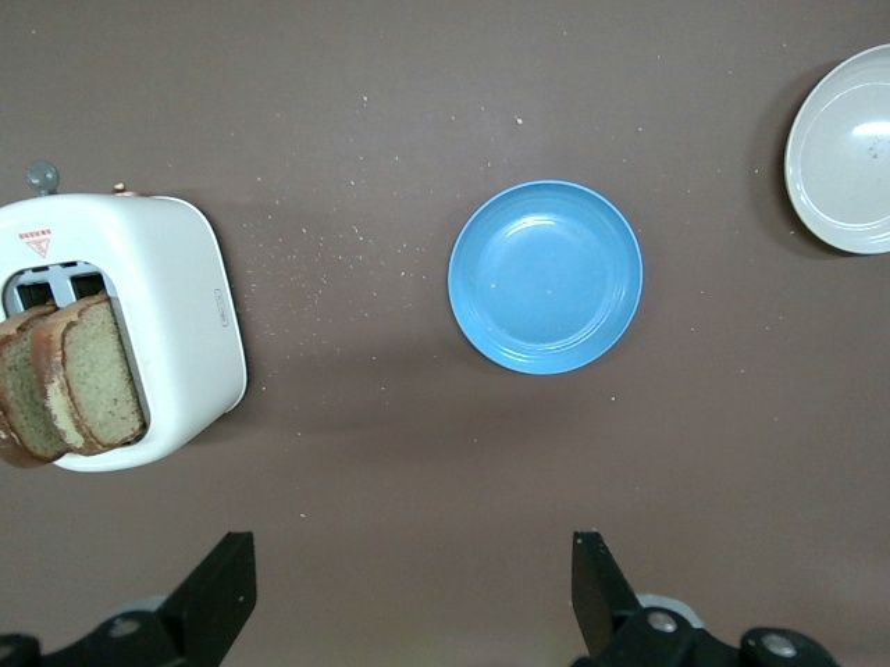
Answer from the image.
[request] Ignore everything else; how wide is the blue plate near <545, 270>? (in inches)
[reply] Approximately 7.8 inches.
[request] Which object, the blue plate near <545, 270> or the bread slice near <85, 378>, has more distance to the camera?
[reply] The blue plate.
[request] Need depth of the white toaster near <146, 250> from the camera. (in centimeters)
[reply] I'd say 42.1 centimeters.
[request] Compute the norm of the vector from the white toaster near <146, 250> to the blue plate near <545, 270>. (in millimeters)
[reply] Just about 367 millimeters.
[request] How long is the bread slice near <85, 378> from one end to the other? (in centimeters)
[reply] About 10.4 centimeters.
